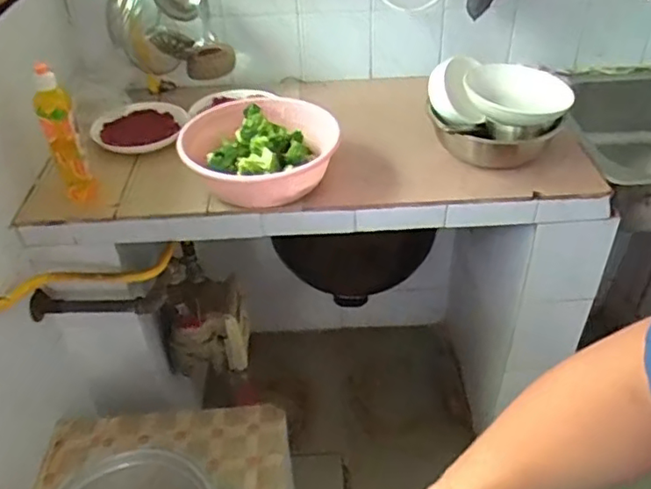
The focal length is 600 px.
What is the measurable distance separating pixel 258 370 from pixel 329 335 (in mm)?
225

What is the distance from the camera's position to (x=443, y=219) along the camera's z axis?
3.171 ft

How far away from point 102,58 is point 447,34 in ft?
2.162

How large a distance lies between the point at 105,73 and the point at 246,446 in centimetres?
73.7

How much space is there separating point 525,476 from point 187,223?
0.660 meters

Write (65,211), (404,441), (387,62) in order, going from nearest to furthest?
(65,211), (387,62), (404,441)

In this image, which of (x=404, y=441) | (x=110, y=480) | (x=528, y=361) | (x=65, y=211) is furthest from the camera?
(x=404, y=441)

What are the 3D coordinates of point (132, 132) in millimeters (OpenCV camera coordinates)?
(-348, -204, 1099)

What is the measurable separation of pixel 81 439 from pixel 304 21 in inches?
34.12

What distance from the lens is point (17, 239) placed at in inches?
37.34

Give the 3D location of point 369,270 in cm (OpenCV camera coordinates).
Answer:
(11.6, 6.8, 156.2)

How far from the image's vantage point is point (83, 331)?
1.123 metres

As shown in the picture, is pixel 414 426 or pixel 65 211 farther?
pixel 414 426

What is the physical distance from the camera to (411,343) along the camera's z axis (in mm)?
1655

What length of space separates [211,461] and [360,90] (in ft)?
2.395

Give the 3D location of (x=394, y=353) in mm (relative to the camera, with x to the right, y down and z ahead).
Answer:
(191, 300, 1660)

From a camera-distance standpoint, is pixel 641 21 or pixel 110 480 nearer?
pixel 110 480

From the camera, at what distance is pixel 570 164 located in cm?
93.9

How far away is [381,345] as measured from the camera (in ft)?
5.545

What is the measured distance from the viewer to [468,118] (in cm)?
99.2

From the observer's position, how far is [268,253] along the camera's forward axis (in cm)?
151.6

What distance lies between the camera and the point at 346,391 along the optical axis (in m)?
1.643

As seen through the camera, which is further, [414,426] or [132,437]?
[414,426]
